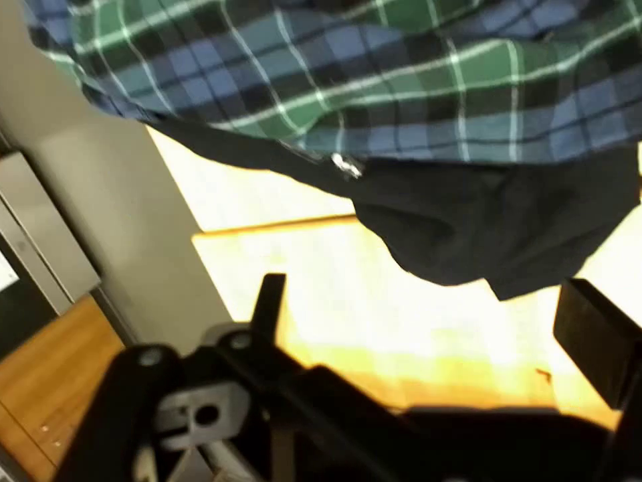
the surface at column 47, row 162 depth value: 236.5 centimeters
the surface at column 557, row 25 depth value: 25.3 centimeters
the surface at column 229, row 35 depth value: 29.6 centimeters
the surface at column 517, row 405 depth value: 48.6 centimeters
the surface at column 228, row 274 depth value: 56.7 centimeters
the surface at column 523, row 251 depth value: 36.0 centimeters
